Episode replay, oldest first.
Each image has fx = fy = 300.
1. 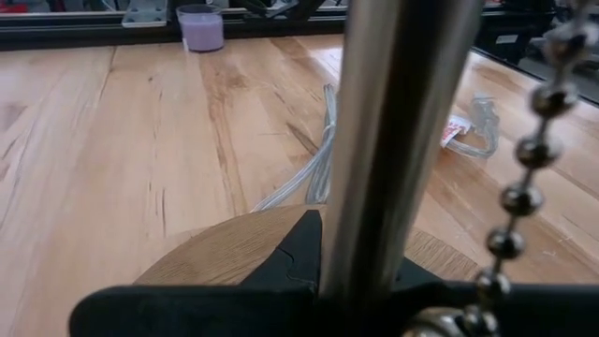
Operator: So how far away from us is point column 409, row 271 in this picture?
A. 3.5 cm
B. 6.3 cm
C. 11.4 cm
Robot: B.
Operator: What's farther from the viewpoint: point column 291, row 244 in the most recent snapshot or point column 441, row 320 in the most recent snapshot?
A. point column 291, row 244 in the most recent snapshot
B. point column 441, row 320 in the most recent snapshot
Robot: A.
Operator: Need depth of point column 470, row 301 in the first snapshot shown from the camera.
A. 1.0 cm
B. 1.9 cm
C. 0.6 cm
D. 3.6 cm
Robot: D.
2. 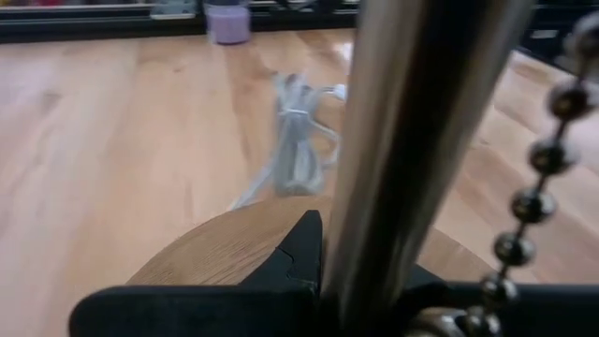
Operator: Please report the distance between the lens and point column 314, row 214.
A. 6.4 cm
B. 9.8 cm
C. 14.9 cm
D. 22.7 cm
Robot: B.
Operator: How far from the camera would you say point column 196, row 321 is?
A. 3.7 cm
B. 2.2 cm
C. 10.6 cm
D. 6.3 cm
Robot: A.
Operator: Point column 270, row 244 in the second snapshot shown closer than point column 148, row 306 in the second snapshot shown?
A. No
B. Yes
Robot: A.
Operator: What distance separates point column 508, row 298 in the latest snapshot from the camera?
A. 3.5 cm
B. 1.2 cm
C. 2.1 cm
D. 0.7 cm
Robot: A.
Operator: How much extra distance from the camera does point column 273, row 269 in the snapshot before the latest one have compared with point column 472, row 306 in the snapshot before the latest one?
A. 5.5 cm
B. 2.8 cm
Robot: B.
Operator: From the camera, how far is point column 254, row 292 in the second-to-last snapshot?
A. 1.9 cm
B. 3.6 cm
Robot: B.
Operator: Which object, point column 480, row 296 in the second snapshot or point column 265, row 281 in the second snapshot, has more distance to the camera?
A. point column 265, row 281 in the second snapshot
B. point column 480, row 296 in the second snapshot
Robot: A.
